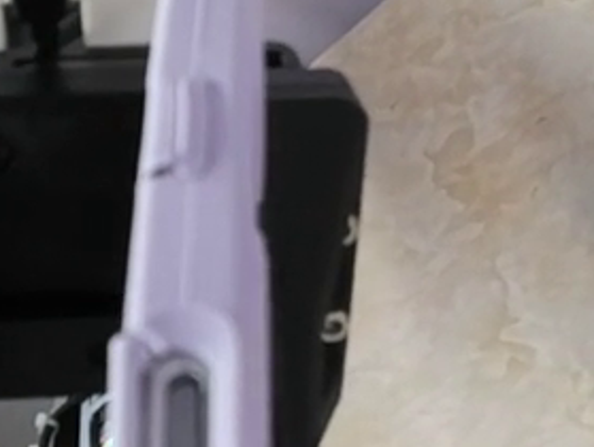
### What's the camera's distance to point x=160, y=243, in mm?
about 99mm

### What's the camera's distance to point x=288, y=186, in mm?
about 173mm

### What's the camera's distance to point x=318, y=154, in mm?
about 176mm

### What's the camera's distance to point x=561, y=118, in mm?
about 480mm

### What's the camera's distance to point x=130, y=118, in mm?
about 188mm

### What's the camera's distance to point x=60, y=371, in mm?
about 212mm

